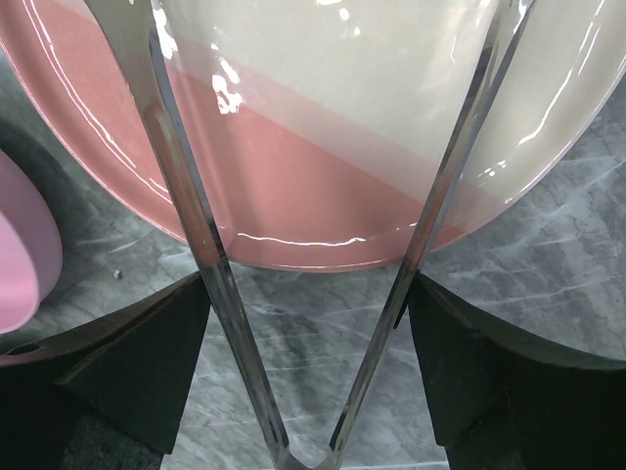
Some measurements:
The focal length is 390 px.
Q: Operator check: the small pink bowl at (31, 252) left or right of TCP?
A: left
